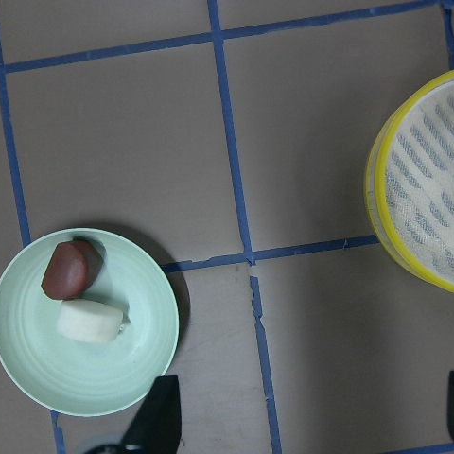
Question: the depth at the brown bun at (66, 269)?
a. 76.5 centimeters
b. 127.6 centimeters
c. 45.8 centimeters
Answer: c.

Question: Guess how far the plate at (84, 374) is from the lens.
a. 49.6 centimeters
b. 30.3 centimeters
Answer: a.

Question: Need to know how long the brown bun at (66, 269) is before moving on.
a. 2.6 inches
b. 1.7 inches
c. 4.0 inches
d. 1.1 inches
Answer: a.

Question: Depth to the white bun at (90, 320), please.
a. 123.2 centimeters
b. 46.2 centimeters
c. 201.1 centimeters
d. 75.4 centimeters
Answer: b.

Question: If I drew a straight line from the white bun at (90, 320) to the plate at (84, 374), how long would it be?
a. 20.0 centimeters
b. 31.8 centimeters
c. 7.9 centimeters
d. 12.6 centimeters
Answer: c.

